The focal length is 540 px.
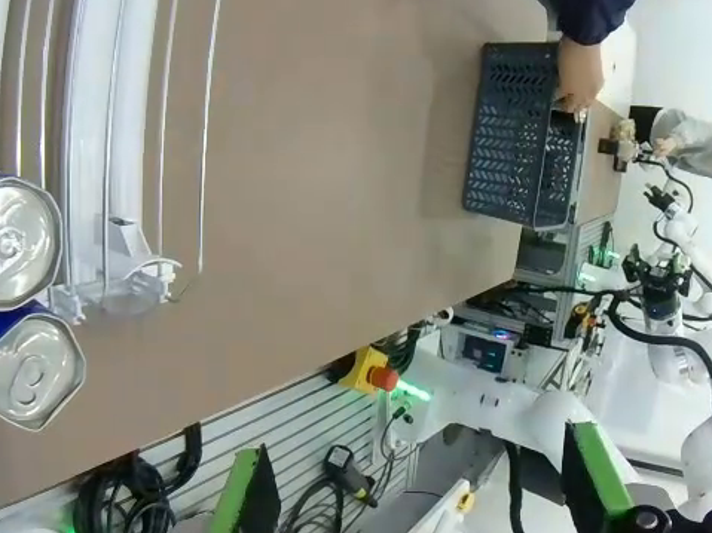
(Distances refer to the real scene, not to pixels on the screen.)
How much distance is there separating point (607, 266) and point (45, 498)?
119.74 inches

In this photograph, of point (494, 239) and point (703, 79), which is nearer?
point (494, 239)

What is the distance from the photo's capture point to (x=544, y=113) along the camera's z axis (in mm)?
750

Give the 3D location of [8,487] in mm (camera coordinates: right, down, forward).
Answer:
(-265, 158, 320)

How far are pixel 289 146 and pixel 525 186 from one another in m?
0.423

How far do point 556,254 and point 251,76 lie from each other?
9.402 feet

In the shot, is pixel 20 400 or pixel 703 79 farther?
pixel 703 79

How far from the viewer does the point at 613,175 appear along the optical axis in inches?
120.48

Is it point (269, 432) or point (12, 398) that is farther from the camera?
point (269, 432)

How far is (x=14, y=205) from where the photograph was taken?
0.601 ft

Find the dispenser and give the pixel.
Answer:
(115, 64)

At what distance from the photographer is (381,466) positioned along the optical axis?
111.5 cm

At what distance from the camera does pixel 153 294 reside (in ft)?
1.232

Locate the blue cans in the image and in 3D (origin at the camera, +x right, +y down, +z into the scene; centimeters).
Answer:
(2,220), at (-13.9, -2.0, 17.9)

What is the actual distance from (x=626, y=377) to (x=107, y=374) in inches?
121.96

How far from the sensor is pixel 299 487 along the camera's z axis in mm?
883

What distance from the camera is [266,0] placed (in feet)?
1.427

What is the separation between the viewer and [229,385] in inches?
19.91

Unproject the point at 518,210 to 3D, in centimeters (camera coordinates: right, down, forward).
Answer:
(24.7, -8.9, 79.5)
